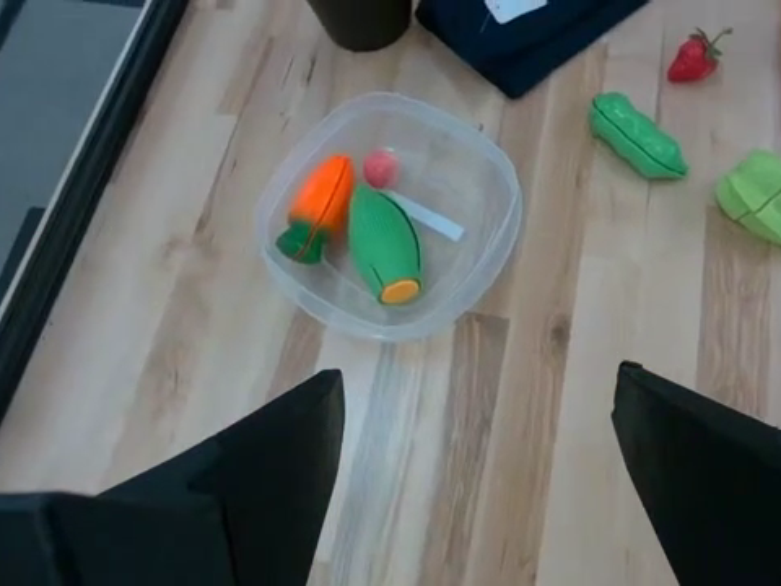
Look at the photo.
Operator: Which would be the incorrect pick if the instruction was 'take the one on the right in this view', the carrot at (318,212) or the small red strawberry at (693,64)?
Robot: the carrot
Operator: Picture a shutter sliding down over the image from the top. Which gets covered first: the carrot or the small red strawberry at (693,64)?
Robot: the small red strawberry
Operator: Nudge the carrot a little leftward in the picture: are the small red strawberry at (693,64) and the carrot then further apart or closer together?
Robot: further apart
